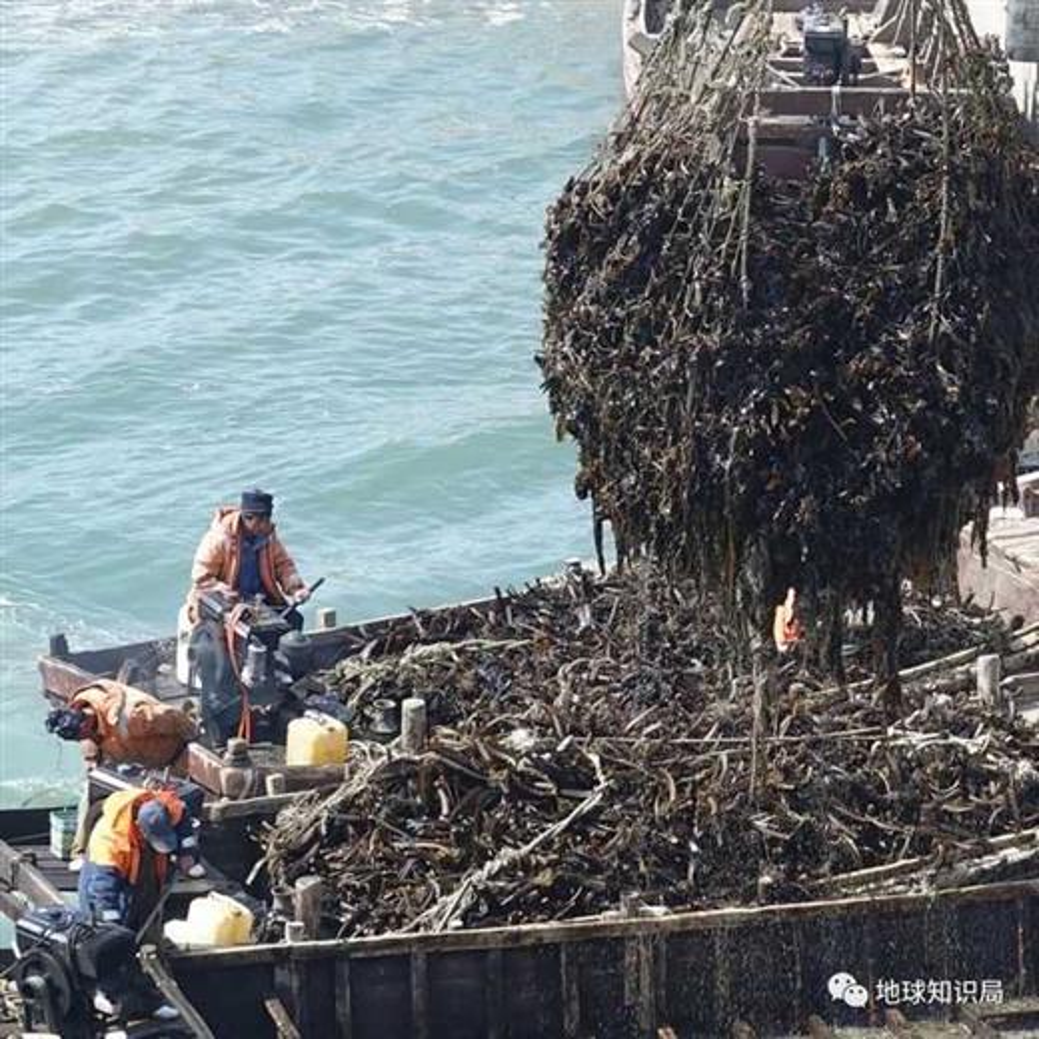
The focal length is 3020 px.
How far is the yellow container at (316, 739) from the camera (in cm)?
1739.1
